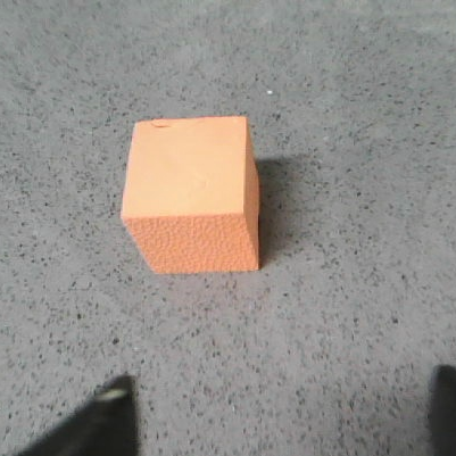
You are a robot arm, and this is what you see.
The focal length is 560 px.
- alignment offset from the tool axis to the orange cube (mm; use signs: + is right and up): (-49, +8)
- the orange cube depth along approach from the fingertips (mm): 171
